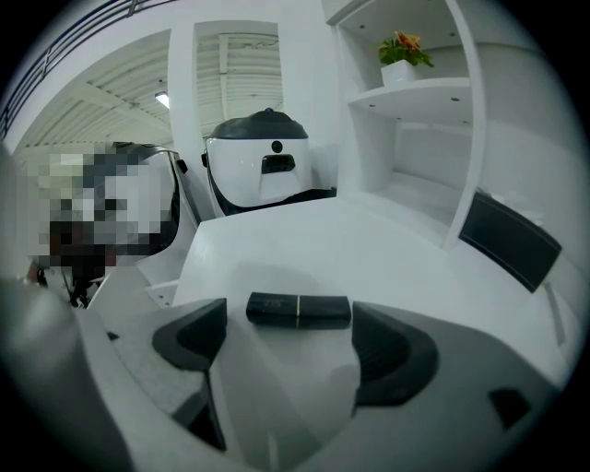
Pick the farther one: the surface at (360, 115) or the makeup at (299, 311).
the surface at (360, 115)
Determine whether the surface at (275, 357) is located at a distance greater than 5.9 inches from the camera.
nope
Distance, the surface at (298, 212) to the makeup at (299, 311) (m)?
0.222 metres
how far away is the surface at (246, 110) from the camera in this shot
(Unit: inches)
120.1 inches
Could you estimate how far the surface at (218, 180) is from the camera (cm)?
58.7 centimetres
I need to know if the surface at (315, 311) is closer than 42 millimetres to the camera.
nope
